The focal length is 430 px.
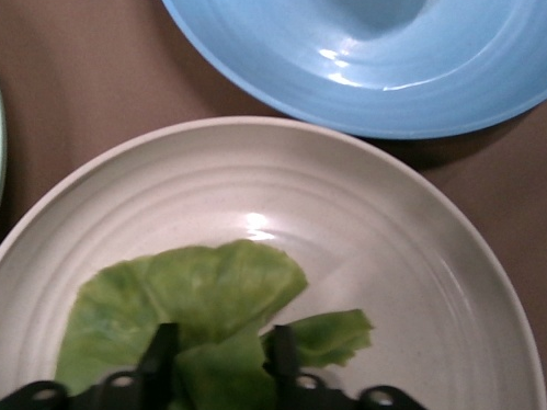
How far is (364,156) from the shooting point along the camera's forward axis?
14.8cm

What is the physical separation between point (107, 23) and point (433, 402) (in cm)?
19.7

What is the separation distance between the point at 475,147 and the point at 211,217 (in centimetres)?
11.3

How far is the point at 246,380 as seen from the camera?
0.138m

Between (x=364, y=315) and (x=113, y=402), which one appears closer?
(x=113, y=402)

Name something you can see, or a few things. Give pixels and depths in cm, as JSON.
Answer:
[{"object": "lettuce", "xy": [208, 311], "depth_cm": 14.9}]

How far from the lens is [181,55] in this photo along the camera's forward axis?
17.7 centimetres

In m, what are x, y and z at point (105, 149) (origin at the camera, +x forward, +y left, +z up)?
(0.169, 0.068, 0.023)

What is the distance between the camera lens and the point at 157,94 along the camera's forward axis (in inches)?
6.84

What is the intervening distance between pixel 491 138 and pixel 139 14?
158 mm

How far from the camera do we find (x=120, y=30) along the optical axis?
0.578 ft

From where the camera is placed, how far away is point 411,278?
6.25 inches

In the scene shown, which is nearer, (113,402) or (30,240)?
(113,402)

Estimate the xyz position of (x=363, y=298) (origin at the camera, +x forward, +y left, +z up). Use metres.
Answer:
(0.160, -0.033, -0.035)

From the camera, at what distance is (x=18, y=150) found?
0.544 ft

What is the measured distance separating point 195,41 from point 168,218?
0.214ft

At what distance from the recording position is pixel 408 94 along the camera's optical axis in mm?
172
